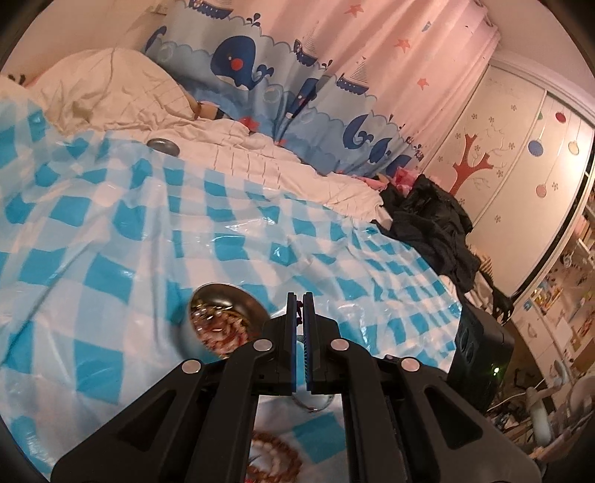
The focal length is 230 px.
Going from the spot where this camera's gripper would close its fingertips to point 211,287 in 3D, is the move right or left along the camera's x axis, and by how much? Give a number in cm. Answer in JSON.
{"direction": "left", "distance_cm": 9.2}

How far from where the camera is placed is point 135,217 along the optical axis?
266 millimetres

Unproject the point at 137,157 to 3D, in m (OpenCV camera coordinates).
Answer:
(-0.281, -0.151, 0.316)

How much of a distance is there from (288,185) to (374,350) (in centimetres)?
56.8

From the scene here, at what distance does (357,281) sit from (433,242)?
23.65 inches

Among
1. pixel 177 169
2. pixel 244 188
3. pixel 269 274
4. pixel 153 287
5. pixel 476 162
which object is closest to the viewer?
pixel 153 287

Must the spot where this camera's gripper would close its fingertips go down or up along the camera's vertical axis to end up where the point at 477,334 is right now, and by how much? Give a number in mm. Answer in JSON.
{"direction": "down", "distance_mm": 30}

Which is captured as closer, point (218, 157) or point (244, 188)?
point (244, 188)

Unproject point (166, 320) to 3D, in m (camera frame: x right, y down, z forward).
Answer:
(-0.138, 0.083, 0.206)

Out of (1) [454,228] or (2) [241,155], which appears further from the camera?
(1) [454,228]

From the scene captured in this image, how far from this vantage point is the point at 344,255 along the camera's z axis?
1.664 ft

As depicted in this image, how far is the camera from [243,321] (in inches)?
10.11

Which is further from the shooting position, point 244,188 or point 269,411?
point 244,188

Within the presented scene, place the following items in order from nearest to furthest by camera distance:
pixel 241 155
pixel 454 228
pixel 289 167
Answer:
pixel 241 155 → pixel 289 167 → pixel 454 228

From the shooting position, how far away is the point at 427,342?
42.6cm

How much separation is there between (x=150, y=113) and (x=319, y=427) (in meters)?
0.878

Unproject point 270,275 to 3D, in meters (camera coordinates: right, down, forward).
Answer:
(-0.041, 0.055, 0.373)

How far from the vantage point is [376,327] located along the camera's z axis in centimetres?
36.6

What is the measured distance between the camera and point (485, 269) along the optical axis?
96.4cm

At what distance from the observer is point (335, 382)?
65mm

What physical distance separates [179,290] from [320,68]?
102.7cm

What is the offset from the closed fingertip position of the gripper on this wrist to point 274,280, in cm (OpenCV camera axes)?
(-3.4, 2.8, 23.8)

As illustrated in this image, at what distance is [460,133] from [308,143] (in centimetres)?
140.2

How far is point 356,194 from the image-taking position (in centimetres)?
100.9

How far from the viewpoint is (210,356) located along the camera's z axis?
0.581 feet

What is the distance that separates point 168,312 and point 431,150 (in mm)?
1851

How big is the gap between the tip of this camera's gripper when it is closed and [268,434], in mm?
169
